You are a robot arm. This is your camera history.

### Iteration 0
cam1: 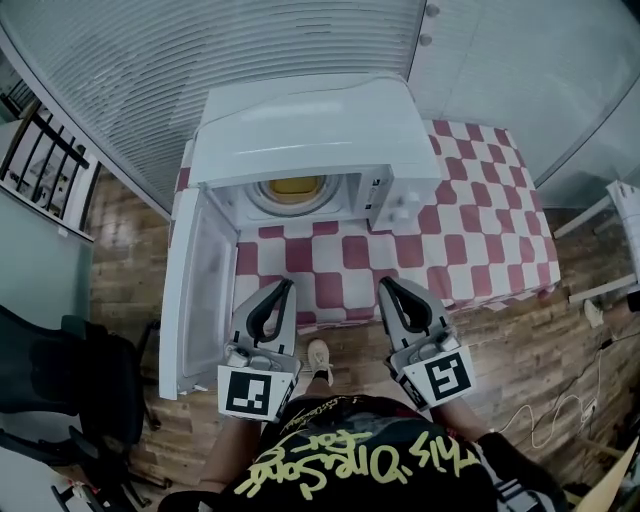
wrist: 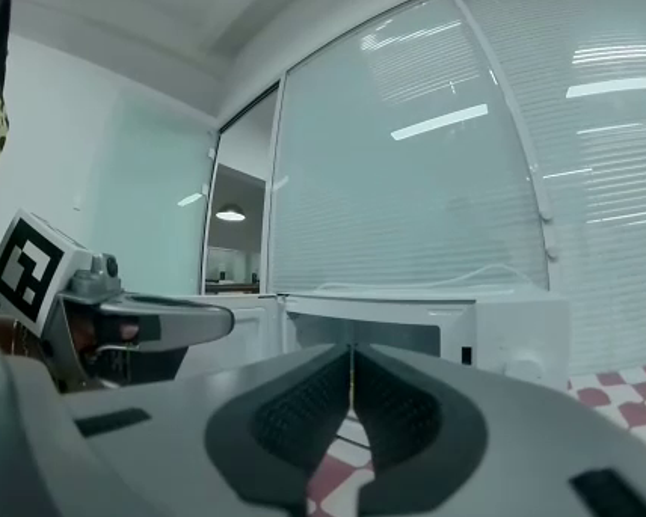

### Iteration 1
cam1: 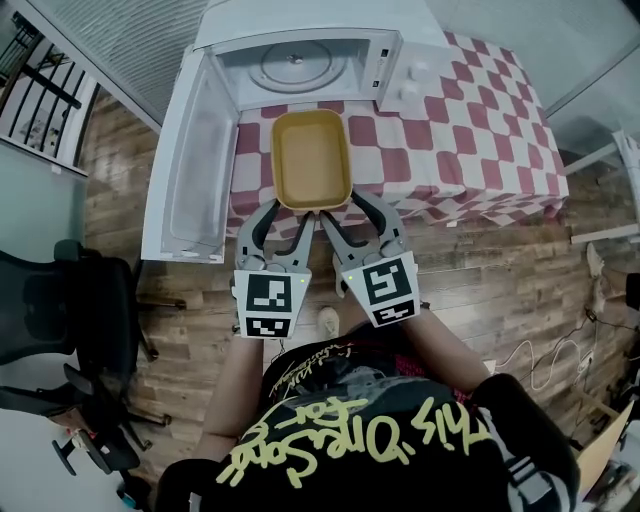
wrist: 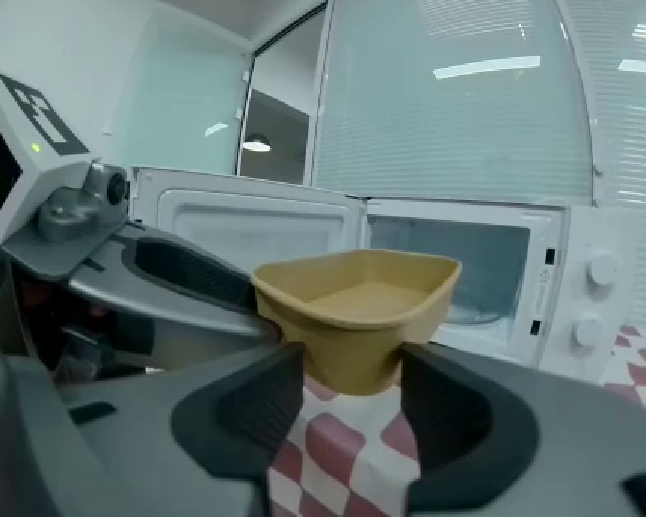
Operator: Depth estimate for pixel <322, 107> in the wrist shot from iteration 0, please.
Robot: Measured from the camera, pixel <322, 107> in the wrist shot from iteration 0 is 102.2 cm away.
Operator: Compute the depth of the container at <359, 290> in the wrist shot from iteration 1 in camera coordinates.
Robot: The depth of the container at <359, 290> in the wrist shot from iteration 1 is 19.0 cm.
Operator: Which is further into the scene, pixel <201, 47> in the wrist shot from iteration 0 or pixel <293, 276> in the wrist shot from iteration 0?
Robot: Seen from the camera, of pixel <201, 47> in the wrist shot from iteration 0 and pixel <293, 276> in the wrist shot from iteration 0 the further one is pixel <201, 47> in the wrist shot from iteration 0.
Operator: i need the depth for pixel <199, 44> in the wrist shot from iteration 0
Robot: The camera sees pixel <199, 44> in the wrist shot from iteration 0 at a depth of 162.0 cm.
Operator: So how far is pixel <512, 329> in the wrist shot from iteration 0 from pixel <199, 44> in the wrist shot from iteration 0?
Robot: The real-world distance between pixel <512, 329> in the wrist shot from iteration 0 and pixel <199, 44> in the wrist shot from iteration 0 is approximately 303.2 cm.
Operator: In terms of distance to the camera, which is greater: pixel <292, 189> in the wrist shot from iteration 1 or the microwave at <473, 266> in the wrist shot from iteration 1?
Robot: Looking at pixel <292, 189> in the wrist shot from iteration 1 and the microwave at <473, 266> in the wrist shot from iteration 1, the one further back is the microwave at <473, 266> in the wrist shot from iteration 1.
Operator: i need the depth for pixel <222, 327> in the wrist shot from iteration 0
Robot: From where the picture was taken, pixel <222, 327> in the wrist shot from iteration 0 is about 16.2 cm away.
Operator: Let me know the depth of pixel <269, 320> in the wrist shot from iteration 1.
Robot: The camera is separated from pixel <269, 320> in the wrist shot from iteration 1 by 10.7 cm.
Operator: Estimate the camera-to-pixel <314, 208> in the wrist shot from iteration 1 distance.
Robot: From the lens, pixel <314, 208> in the wrist shot from iteration 1 is about 35.1 cm away.
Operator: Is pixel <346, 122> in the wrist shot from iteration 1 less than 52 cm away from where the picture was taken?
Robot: no
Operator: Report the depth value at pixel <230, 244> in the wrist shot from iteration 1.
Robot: Pixel <230, 244> in the wrist shot from iteration 1 has a depth from the camera of 29.1 cm.
